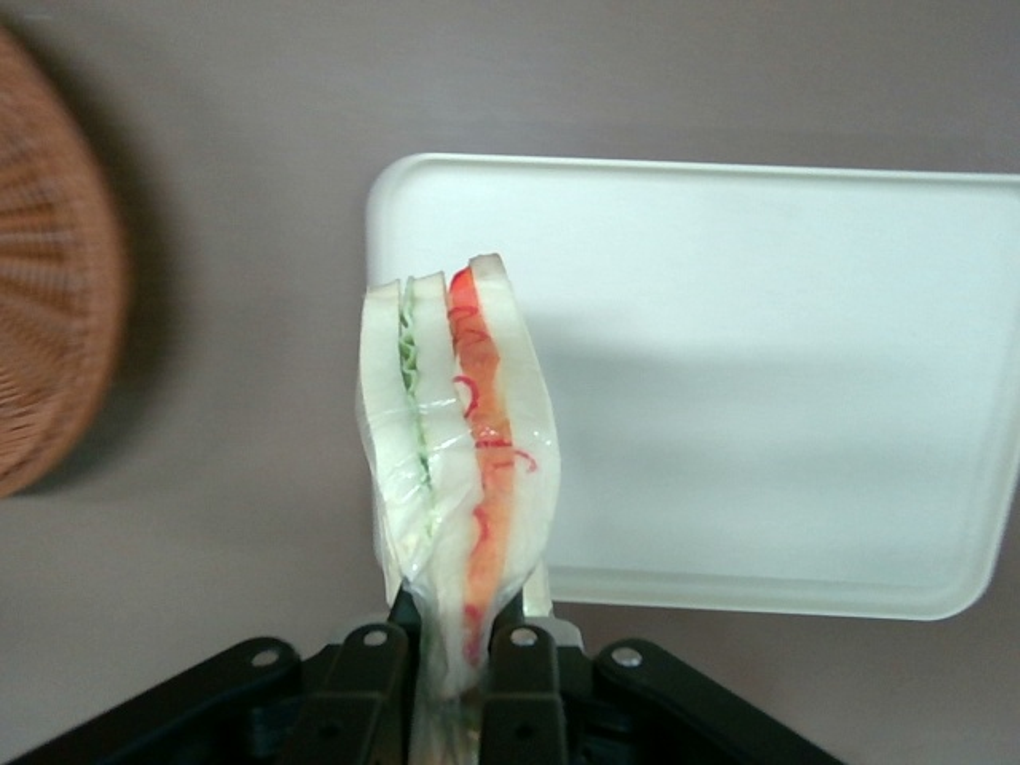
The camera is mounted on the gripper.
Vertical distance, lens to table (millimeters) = 359
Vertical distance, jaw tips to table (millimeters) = 214
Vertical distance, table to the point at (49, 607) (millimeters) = 0
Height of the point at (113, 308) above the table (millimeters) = 56
